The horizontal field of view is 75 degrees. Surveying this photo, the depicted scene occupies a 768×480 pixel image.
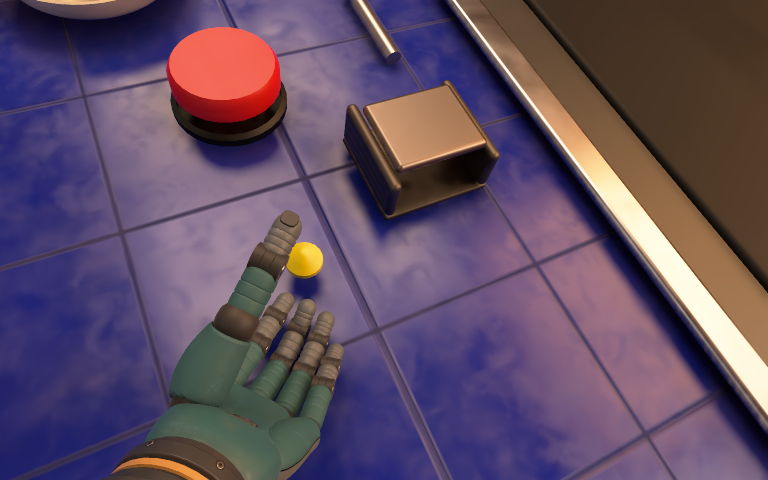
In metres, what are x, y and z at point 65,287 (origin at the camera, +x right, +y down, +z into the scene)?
(-0.247, 0.037, 0.387)

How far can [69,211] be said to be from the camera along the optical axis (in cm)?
41.8

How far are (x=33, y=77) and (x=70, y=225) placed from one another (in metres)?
0.18

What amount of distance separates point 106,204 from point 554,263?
39.7 centimetres

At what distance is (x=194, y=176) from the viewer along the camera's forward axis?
450 mm

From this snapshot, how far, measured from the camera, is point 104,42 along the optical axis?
1.681 ft

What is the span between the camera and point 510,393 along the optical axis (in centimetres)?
39.4

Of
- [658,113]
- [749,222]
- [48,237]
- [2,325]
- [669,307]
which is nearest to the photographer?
[2,325]

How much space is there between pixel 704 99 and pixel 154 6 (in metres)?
0.62

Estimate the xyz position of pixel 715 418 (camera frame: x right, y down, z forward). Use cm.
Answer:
(27.0, 14.5, 40.7)

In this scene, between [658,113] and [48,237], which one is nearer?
[48,237]

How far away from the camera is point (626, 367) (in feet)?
1.37

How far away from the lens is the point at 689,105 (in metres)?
0.56

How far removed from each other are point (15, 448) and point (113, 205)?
19.3 centimetres

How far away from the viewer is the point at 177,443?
0.20m

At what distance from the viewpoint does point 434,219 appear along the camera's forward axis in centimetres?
46.3

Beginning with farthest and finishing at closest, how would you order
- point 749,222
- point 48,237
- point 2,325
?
1. point 749,222
2. point 48,237
3. point 2,325

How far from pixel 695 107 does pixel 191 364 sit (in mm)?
578

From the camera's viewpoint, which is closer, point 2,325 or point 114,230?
point 2,325

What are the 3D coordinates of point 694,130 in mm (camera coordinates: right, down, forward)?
(334, -118, 537)

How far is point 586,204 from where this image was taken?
1.624 feet

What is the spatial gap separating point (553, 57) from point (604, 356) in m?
0.35
